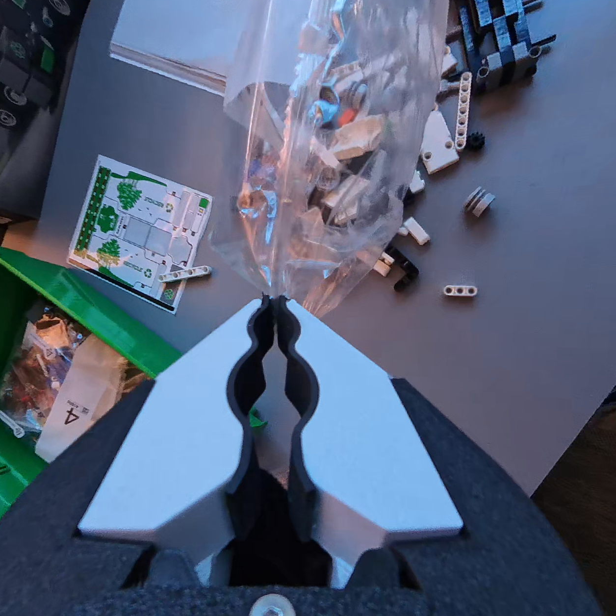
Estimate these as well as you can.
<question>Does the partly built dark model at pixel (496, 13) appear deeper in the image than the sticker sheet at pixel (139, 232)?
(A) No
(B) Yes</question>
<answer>(A) No</answer>
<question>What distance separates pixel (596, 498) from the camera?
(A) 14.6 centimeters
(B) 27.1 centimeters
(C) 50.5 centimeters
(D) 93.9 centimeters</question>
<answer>(D) 93.9 centimeters</answer>
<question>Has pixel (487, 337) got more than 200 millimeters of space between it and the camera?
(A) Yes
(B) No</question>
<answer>(A) Yes</answer>
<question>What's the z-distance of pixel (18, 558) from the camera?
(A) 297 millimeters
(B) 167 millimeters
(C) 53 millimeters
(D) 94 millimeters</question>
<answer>(C) 53 millimeters</answer>
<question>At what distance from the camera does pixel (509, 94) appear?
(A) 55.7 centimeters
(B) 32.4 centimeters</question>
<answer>(B) 32.4 centimeters</answer>
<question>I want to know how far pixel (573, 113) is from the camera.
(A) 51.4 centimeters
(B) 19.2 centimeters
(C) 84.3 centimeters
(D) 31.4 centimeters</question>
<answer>(D) 31.4 centimeters</answer>
